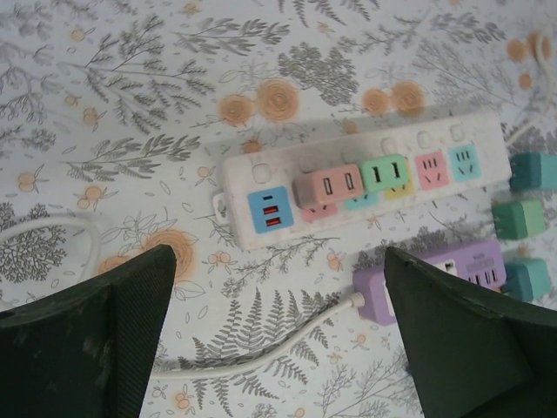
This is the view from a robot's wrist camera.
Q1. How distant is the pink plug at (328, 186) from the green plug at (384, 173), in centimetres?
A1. 4.8

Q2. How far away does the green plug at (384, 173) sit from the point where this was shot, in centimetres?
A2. 26.3

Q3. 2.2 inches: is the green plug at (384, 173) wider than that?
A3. No.

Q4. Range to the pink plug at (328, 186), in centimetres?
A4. 25.2

